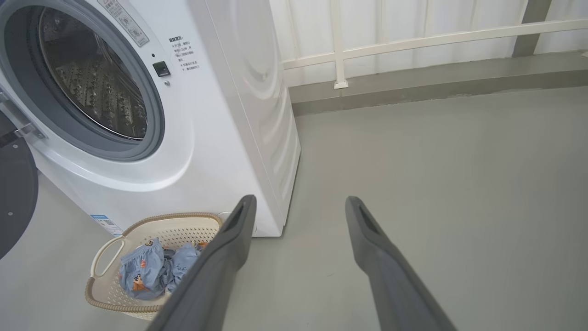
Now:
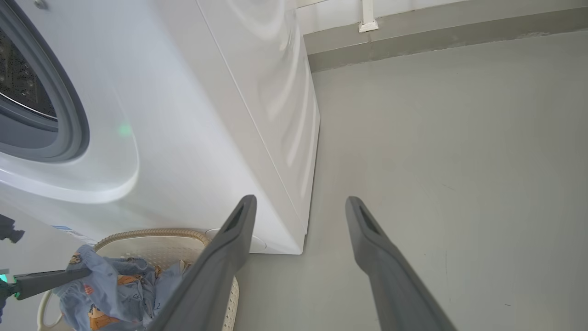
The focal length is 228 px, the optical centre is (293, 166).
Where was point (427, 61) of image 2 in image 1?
[383, 112]
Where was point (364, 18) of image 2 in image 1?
[338, 78]
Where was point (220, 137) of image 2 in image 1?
[240, 148]
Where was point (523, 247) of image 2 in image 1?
[423, 231]
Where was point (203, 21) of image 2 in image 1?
[238, 95]
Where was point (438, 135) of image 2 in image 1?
[381, 163]
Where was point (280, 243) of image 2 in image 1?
[266, 225]
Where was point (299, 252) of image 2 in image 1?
[279, 236]
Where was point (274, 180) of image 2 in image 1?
[265, 178]
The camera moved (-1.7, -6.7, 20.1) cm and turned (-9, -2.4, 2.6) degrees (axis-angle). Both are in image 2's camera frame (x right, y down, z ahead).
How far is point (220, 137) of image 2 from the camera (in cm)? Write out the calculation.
In image 1: (240, 148)
Lens distortion: small
Corrected for the turn = (240, 148) rotated by (9, 2.4, -2.6) degrees = (247, 114)
Shift in x = 247 - 220 = 27 px
Pixels from centre = 247 - 293 = -46 px
Depth = (focal length * move right - pixels from centre * move ahead) / shift = (228 * (-1.7) - (-46) * 20.1) / 27 = (-387.6 - (-924.6)) / 27 = 537 / 27 = 19.9 cm
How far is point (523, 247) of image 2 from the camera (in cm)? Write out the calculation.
In image 1: (423, 231)
Lens distortion: too large to triangulate
Estimated depth ≈ 32.5 cm
